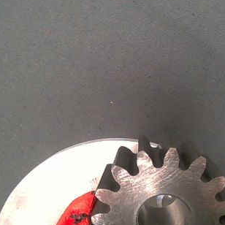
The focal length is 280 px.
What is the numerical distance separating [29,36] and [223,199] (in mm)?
117

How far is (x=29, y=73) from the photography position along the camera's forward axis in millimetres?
146

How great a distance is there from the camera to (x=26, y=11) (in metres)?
0.143

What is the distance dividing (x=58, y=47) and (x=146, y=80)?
0.153ft

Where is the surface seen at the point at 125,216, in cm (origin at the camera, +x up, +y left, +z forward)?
(-2.8, -0.4, 7.5)

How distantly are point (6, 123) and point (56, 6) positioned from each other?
0.209 feet

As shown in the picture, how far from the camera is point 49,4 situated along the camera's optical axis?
14.2 centimetres

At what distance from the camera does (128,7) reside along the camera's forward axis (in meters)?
0.139

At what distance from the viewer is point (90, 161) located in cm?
14.3

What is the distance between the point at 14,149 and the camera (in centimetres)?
15.1

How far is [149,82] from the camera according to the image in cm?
14.2

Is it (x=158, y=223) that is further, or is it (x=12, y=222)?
(x=12, y=222)

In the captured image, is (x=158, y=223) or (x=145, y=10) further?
(x=145, y=10)

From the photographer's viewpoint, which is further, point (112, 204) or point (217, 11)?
point (217, 11)

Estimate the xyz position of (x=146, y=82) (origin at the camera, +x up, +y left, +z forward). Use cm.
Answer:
(1.5, -1.7, 14.2)

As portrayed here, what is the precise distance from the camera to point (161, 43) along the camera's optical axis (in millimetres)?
140

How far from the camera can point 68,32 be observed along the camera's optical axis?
14.2 centimetres

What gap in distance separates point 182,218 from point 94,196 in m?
0.027

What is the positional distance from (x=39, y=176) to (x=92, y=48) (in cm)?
7.0

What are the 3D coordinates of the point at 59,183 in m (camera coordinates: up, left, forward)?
(-0.037, 0.027, 0.145)

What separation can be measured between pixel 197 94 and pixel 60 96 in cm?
7.0
